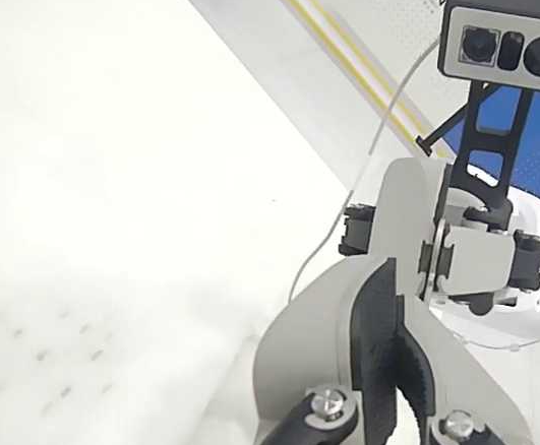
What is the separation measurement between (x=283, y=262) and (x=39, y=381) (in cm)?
25.5

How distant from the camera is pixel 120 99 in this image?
0.485m

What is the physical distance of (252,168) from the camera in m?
0.563

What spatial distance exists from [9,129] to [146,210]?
10.1 centimetres

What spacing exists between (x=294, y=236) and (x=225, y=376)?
20.3 cm

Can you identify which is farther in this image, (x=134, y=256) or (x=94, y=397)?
(x=134, y=256)

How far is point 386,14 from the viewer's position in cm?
293.7

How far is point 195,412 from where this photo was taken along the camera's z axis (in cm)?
34.5

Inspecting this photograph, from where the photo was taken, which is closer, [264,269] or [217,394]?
[217,394]

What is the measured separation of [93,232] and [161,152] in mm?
121

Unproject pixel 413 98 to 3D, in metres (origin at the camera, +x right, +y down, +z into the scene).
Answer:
(0.885, -0.789, 3.088)

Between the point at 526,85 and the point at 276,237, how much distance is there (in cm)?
33.1

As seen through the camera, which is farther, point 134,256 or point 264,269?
point 264,269

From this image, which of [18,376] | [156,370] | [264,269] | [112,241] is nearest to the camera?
[18,376]

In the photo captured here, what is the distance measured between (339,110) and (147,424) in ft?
8.197

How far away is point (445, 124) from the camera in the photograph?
119.18 inches

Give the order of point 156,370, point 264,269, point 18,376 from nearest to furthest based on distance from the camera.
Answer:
point 18,376 < point 156,370 < point 264,269

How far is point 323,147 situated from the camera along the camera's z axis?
2344 millimetres

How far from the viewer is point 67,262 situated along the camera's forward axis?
355 mm

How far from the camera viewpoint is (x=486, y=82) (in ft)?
0.738

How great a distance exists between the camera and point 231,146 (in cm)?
55.8

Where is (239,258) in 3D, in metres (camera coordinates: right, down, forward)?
(-0.027, 0.033, 0.464)

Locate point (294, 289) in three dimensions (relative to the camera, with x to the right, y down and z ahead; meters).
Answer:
(0.023, 0.065, 0.491)
